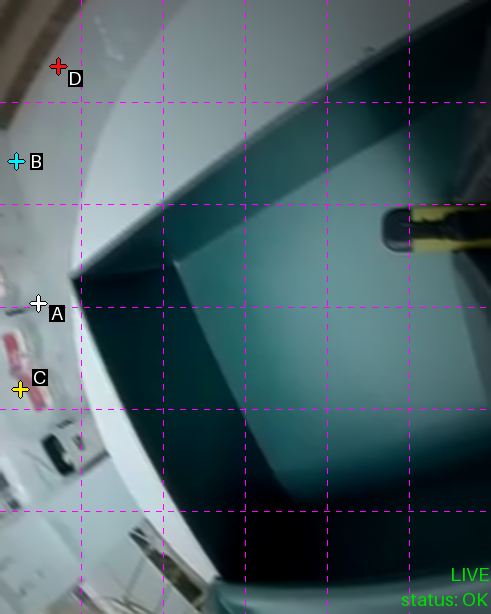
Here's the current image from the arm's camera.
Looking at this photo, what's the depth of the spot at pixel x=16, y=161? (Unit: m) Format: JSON {"value_m": 1.56}
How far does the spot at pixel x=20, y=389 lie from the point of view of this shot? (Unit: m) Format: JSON {"value_m": 1.44}
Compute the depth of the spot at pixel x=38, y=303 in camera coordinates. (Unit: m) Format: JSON {"value_m": 1.67}
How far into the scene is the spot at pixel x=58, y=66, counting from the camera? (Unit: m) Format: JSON {"value_m": 1.26}
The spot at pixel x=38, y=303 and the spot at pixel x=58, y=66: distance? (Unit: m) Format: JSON {"value_m": 1.20}
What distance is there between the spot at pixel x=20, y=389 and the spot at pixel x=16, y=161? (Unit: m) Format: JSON {"value_m": 1.18}
